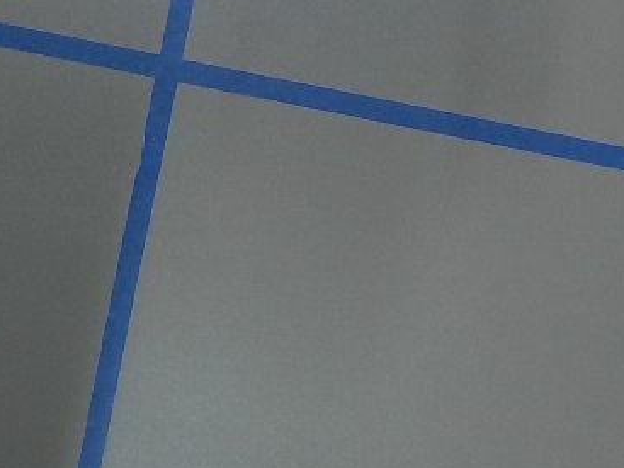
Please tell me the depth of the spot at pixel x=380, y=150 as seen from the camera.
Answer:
351 mm
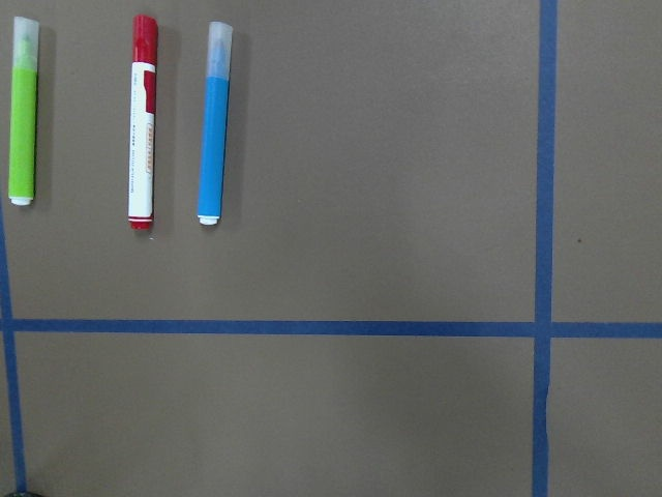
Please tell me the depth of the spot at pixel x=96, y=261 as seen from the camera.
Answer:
354 mm
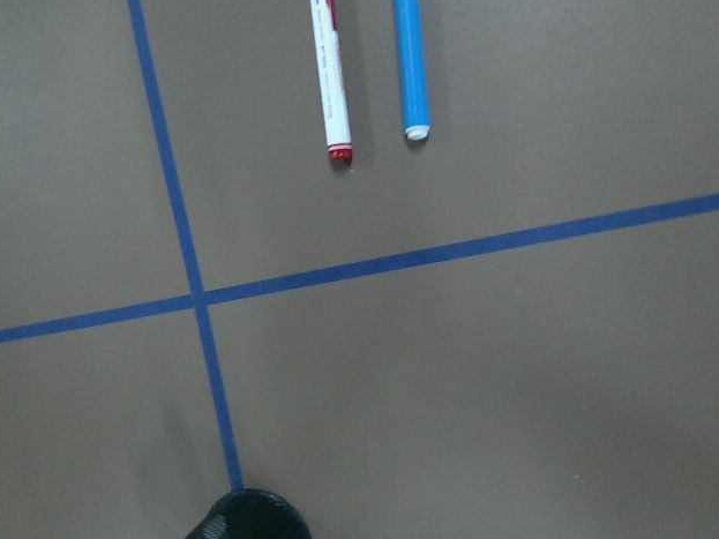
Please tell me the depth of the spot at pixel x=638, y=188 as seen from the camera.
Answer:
313 mm
